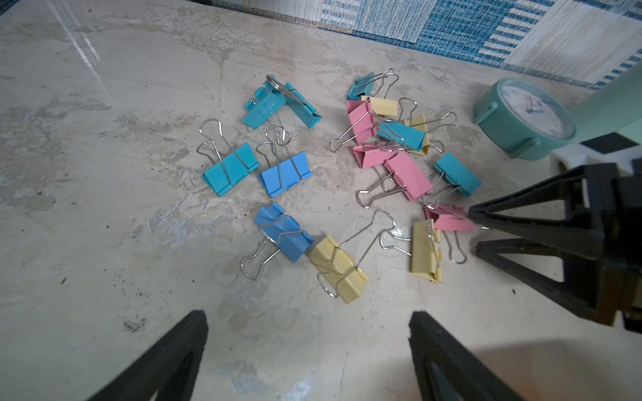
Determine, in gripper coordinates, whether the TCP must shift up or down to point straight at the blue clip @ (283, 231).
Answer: down
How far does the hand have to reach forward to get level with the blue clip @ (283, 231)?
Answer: 9.1 cm
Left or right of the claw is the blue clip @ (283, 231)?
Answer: left
